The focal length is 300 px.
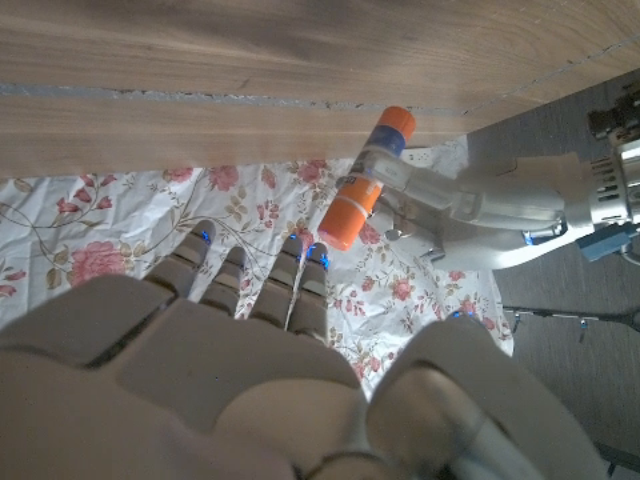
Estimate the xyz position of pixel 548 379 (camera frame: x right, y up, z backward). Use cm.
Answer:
(129.5, -74.2, -184.8)

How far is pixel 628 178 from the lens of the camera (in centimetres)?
21.2

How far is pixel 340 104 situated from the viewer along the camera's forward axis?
417 millimetres

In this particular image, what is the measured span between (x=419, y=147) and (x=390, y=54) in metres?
0.571

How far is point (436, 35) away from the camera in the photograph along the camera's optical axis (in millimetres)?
311

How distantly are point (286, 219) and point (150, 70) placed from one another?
0.410m

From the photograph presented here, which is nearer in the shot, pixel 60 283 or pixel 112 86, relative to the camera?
pixel 112 86

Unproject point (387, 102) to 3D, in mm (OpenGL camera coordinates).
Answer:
(95, 186, -458)

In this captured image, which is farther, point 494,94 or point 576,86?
point 576,86

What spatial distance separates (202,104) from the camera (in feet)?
1.047

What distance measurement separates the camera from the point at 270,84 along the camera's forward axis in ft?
1.042

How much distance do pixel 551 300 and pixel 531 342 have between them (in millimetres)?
284

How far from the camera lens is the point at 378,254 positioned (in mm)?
756

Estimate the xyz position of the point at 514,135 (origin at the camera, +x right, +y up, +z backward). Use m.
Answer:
(0.928, 0.467, -1.584)

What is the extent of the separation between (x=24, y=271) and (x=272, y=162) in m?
0.452

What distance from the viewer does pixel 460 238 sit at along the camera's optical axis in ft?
0.826

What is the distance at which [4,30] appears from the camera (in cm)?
16.8

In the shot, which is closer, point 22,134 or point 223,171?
point 22,134

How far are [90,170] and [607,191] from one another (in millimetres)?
578

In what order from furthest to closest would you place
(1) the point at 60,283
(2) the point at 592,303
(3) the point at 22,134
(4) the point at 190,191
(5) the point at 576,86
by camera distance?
(2) the point at 592,303
(5) the point at 576,86
(4) the point at 190,191
(1) the point at 60,283
(3) the point at 22,134

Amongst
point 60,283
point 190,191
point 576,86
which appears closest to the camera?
point 60,283

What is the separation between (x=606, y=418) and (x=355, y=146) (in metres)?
1.992

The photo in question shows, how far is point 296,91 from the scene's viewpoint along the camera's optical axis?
349mm
